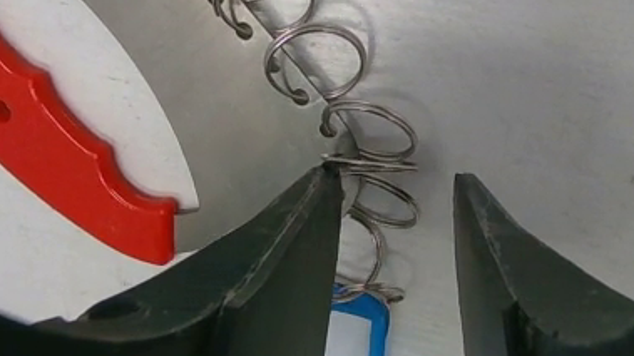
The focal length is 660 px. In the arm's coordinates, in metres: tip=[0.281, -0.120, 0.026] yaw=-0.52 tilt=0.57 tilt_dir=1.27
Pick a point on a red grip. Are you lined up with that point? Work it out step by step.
Red grip: pixel (0, 96)
Spot straight below the gripper: (402, 160)
Gap right in the picture ~ -0.106 m
Gap up in the picture ~ 0.012 m
Picture right, in the arm's axes = (cos(yaw), sin(yaw)) = (cos(-0.52), sin(-0.52)) = (0.868, -0.497)
Picture up, in the arm's axes = (-sin(yaw), cos(yaw)) = (0.497, 0.868)
Move = gap right * picture right + gap up * picture up = -0.106 * (0.868, -0.497) + 0.012 * (0.497, 0.868) = (-0.086, 0.063) m
Goal = tip + move = (0.281, -0.120) + (-0.086, 0.063) = (0.195, -0.057) m
Length of the move = sqrt((-0.086)**2 + 0.063**2) = 0.107 m
Lined up (within 0.02 m)? 0.107 >= 0.02, so no
